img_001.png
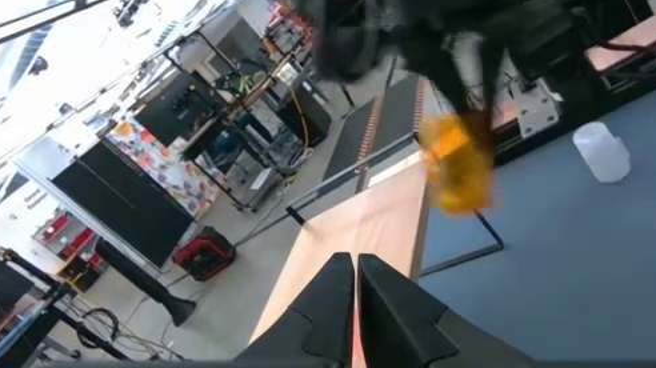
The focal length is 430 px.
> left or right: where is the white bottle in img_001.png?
right
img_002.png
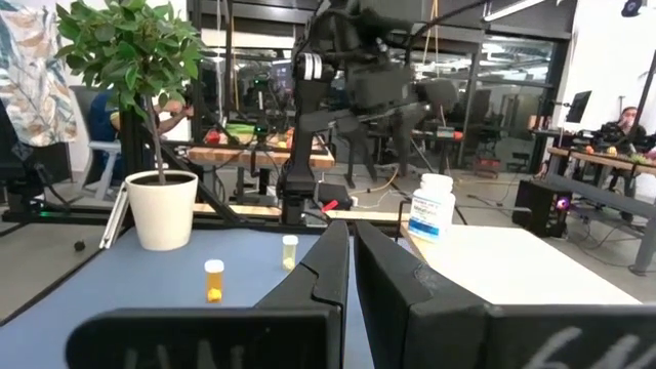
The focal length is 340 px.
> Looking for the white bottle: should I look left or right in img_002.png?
right
